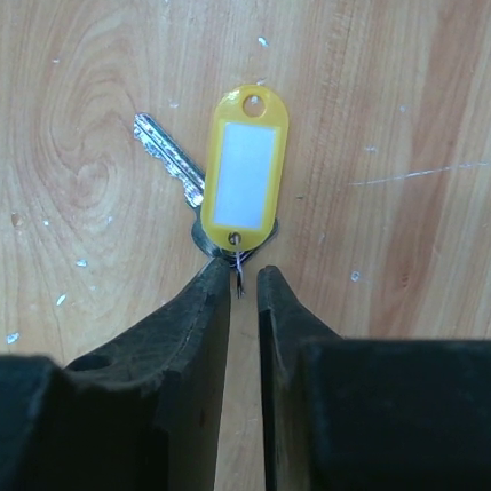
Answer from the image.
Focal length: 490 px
**Question:** Say whether the yellow tag is less than 2 centimeters from the pincer tips.
**Answer:** No

